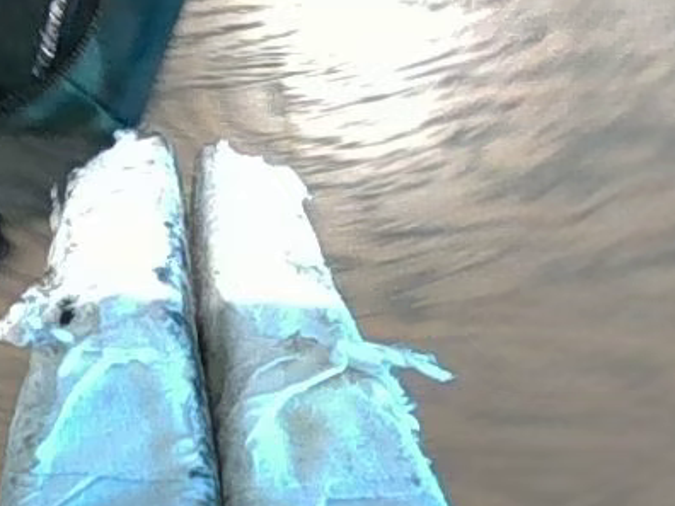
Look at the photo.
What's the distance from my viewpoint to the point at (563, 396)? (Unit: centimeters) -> 58.9 centimeters.
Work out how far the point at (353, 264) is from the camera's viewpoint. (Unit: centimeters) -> 58.3 centimeters.
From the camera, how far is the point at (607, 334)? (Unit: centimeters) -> 59.0 centimeters.
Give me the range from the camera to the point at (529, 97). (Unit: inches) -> 23.1 inches.
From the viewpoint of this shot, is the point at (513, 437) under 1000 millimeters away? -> Yes.
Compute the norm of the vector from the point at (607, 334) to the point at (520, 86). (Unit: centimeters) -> 13.1 centimeters.
